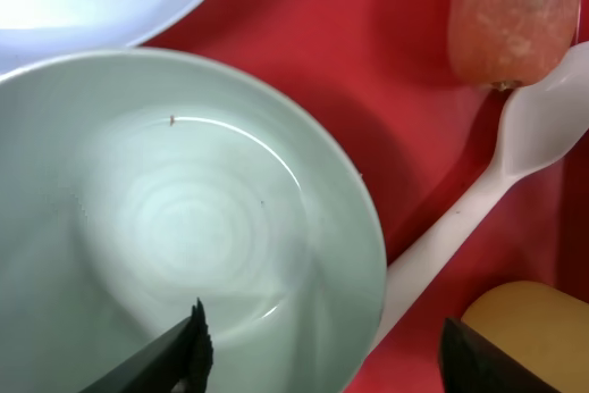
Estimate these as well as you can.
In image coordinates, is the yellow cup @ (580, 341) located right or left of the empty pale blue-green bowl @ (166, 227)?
right
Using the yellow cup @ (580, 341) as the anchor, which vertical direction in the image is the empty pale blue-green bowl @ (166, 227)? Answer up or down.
up
